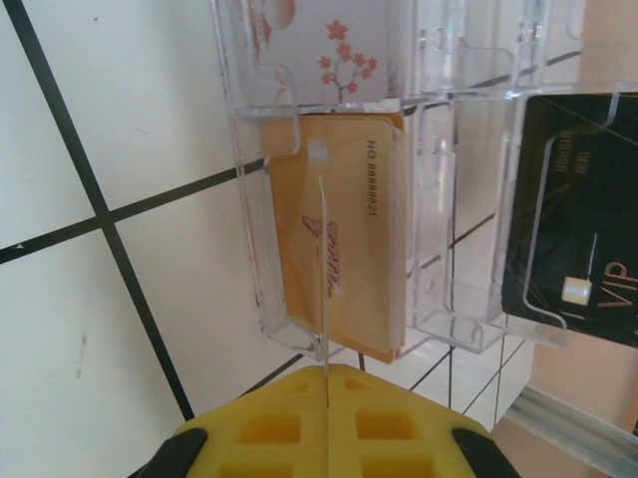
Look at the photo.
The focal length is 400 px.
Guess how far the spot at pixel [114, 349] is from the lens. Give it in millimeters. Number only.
133
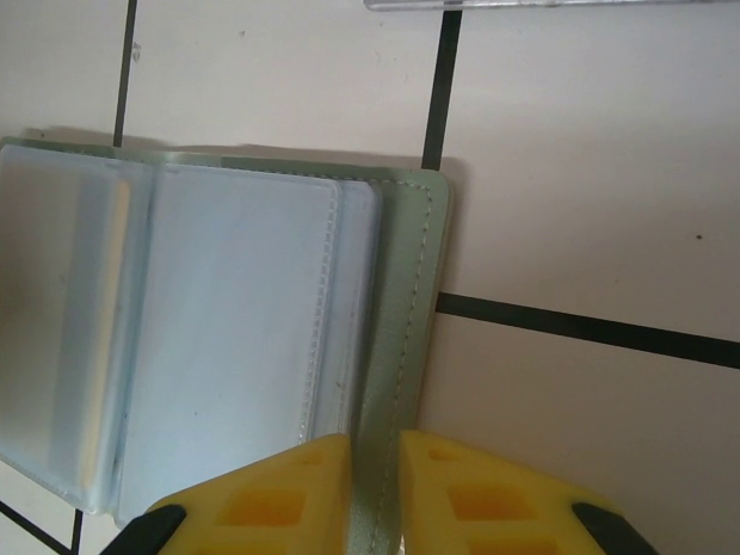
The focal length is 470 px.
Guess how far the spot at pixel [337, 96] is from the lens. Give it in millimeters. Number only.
104
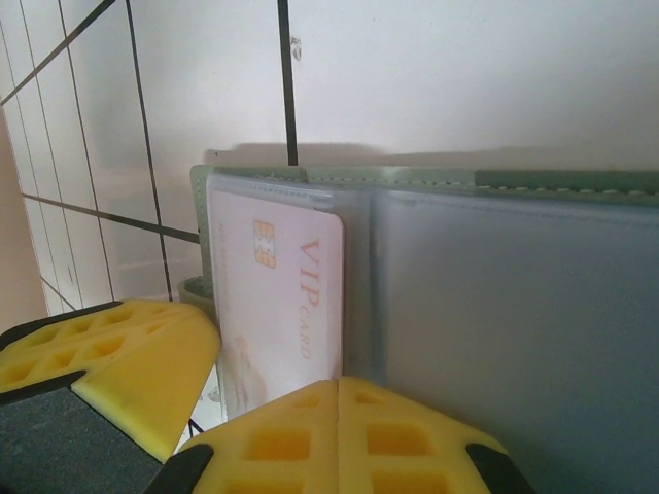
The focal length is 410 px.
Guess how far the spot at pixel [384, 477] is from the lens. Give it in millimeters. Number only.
57
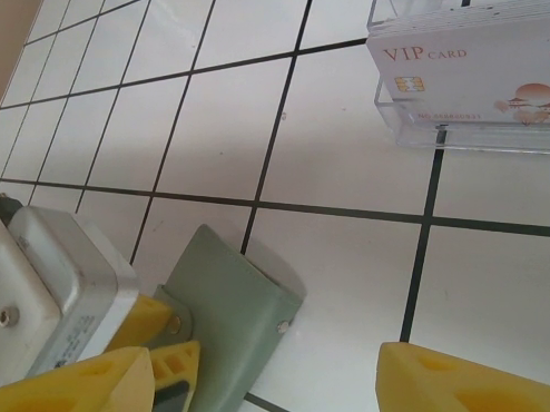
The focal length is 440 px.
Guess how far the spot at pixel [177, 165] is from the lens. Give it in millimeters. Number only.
311
